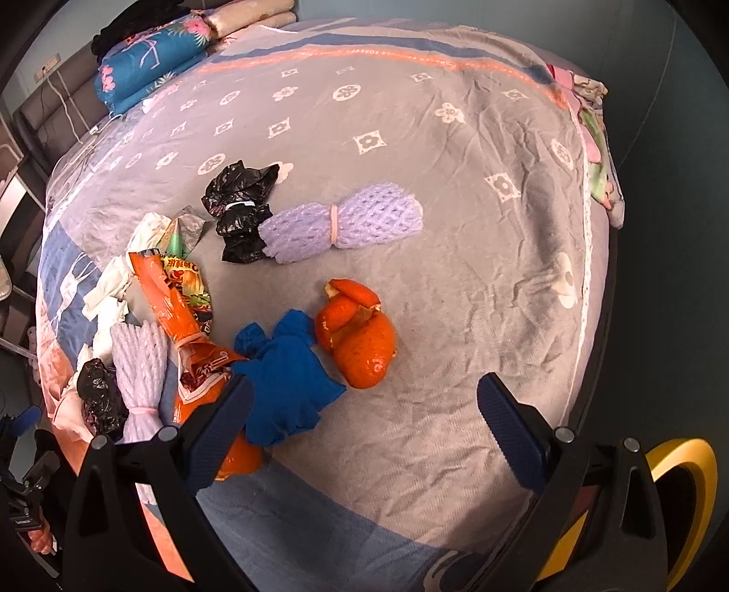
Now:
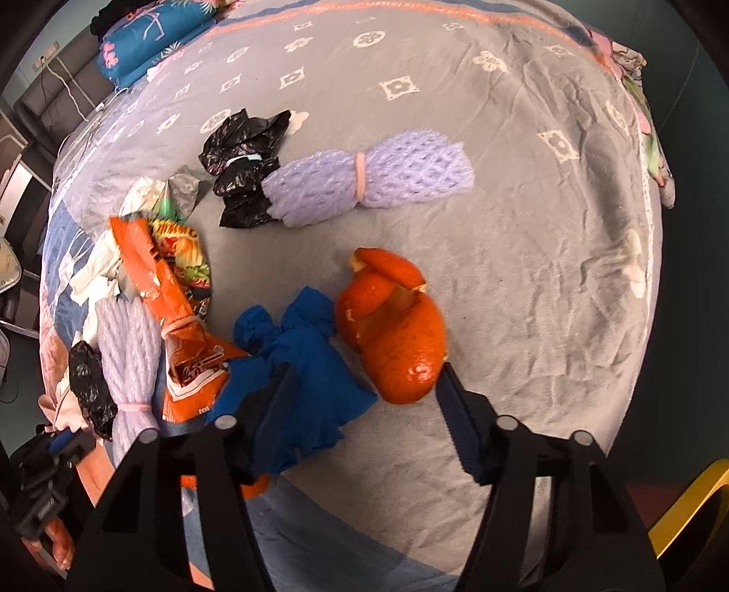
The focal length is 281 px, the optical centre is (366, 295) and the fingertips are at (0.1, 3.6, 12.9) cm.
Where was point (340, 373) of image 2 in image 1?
[317, 370]
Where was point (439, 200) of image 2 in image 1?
[395, 241]
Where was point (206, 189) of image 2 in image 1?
[208, 228]
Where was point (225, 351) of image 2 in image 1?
[229, 355]
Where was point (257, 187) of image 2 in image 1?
[252, 229]
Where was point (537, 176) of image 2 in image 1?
[480, 216]
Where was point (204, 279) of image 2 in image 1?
[206, 305]
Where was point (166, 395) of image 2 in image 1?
[176, 399]
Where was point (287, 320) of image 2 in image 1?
[276, 334]
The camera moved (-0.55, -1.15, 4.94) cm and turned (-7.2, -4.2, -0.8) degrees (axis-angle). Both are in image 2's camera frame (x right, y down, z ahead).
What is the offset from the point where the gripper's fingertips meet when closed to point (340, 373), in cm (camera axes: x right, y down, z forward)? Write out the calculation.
Match in image 1: (317, 370)
Lens distortion: small
Without the rotation = (317, 370) rotated by (7.2, 4.2, 0.8) degrees = (338, 332)
Shift in y = 332 − 373 = -41 px
Pixels from centre = 332 − 295 = 37 px
Depth = (focal length × move down − pixels from centre × move ahead) / shift = (281 × (-1.15) − 37 × 4.94) / (-41) = (-323.15 − 182.78) / (-41) = -505.93 / (-41) = 12.3 cm
Right of the camera = (x − centre x) × depth / focal length = (340 − 366) × 12.3 / 281 = -1.1 cm
Down from the camera = (y − centre y) × depth / focal length = (373 − 295) × 12.3 / 281 = 3.4 cm
Offset = (right, down, depth) − fingertips = (-1.1, 3.4, 12.3) − (0.1, 3.6, 12.9) = (-1.2, -0.2, -0.6) cm
Between the fingers? yes
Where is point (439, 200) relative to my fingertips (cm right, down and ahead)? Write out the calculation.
Match in image 1: (395, 241)
Lens distortion: too large to triangulate
Estimated depth ≈ 17.2 cm
Right of the camera ≈ 4.8 cm
Down from the camera ≈ -6.3 cm
Offset = (right, down, depth) − fingertips = (4.8, -6.3, 17.2) − (0.1, 3.6, 12.9) = (4.7, -9.9, 4.3) cm
Between the fingers? no
